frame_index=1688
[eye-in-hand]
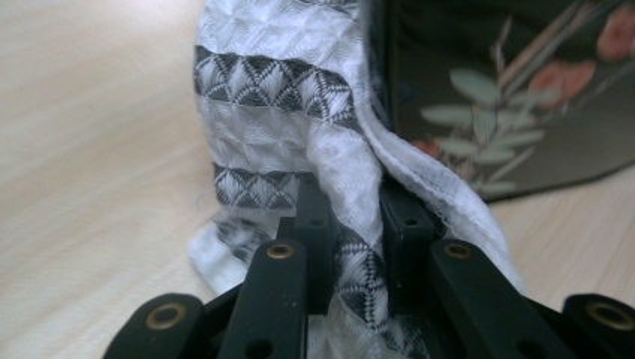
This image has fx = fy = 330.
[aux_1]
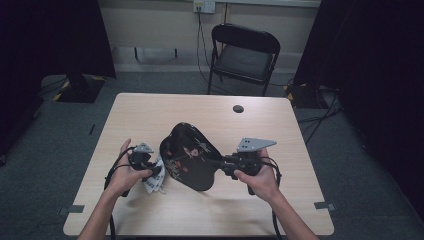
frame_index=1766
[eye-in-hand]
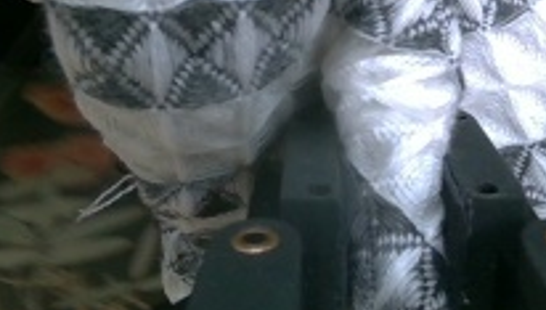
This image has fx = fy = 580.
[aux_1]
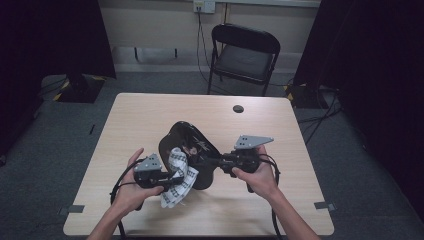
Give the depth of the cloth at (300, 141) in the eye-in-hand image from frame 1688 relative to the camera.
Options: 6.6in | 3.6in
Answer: 3.6in
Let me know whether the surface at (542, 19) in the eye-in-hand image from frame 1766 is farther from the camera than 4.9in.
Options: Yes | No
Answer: No
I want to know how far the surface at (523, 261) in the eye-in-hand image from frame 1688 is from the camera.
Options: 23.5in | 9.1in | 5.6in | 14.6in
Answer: 5.6in
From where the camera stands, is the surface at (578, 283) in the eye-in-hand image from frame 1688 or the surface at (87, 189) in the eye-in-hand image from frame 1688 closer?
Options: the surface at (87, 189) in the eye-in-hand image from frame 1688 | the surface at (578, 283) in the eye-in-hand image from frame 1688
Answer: the surface at (87, 189) in the eye-in-hand image from frame 1688
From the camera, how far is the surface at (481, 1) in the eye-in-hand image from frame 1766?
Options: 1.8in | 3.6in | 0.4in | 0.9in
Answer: 3.6in
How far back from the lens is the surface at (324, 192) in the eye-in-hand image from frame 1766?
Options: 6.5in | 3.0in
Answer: 3.0in
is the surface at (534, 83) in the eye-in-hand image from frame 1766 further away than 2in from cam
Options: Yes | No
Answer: Yes
